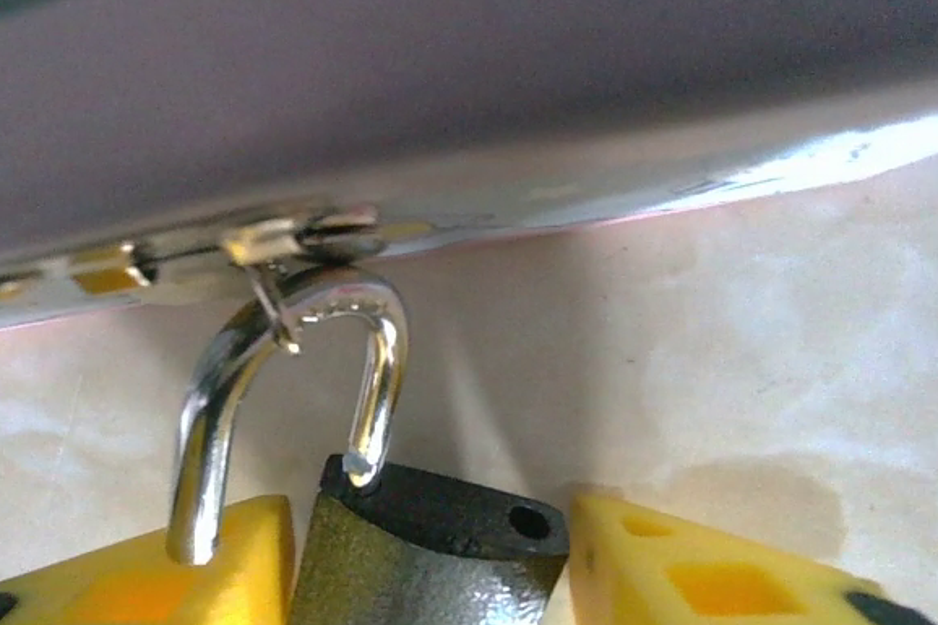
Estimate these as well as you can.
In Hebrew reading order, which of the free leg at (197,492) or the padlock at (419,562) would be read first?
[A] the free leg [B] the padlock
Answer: [B] the padlock
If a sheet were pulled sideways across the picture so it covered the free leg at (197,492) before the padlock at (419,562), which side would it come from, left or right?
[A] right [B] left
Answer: [B] left
